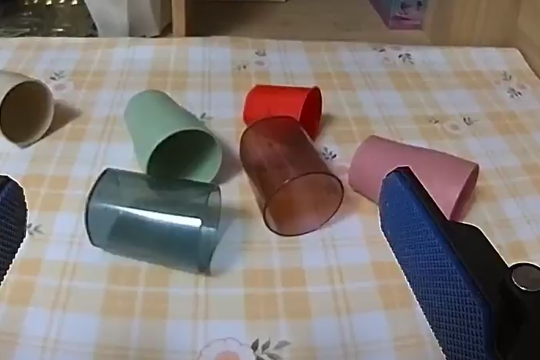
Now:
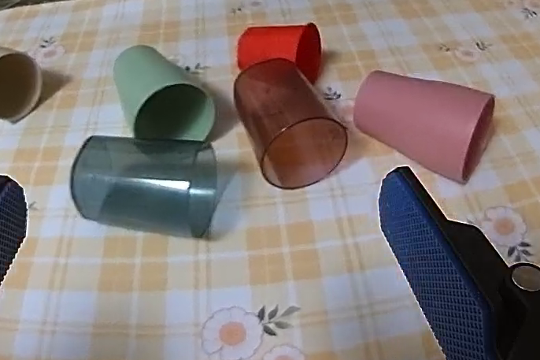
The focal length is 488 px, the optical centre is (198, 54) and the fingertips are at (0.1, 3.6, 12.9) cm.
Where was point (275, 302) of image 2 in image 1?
[268, 336]
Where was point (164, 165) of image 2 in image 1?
[173, 201]
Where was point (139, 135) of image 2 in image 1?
[151, 173]
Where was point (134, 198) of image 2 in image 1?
[143, 230]
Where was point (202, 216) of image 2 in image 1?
[205, 253]
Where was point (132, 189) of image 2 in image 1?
[143, 221]
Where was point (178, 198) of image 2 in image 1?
[186, 234]
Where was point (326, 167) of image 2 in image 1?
[320, 219]
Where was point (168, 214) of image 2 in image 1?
[173, 248]
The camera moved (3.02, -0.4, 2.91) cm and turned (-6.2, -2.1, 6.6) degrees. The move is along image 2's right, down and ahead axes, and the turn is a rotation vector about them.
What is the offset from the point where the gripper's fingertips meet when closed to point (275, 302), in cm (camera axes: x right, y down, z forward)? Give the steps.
Match in image 1: (268, 336)
Lens distortion: too large to triangulate
Depth by eye ≈ 28.3 cm
Right of the camera ≈ 5.0 cm
Down from the camera ≈ 16.0 cm
From the fingertips = (right, down, depth) - fingertips = (5.0, 16.0, 28.3) - (0.1, 3.6, 12.9) = (4.9, 12.4, 15.4) cm
If I closed now, would that point be between the fingertips? no
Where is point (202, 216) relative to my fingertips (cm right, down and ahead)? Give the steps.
Match in image 1: (205, 253)
Lens distortion: large, but it has little effect on this depth
Without the rotation = (205, 253) rotated by (6.2, 2.1, -6.6) degrees = (241, 191)
Shift in x = 241 - 202 = 39 px
Pixels from centre = 241 - 198 = 43 px
Depth = (focal length * move right - pixels from centre * move ahead) / shift = (488 * 3.02 - 43 * 2.91) / 39 = (1473.76 - 125.13) / 39 = 1348.63 / 39 = 34.6 cm
Right of the camera ≈ 0.3 cm
Down from the camera ≈ 12.0 cm
From the fingertips = (right, down, depth) - fingertips = (0.3, 12.0, 34.6) - (0.1, 3.6, 12.9) = (0.2, 8.4, 21.7) cm
If I closed now, would that point be between the fingertips? no
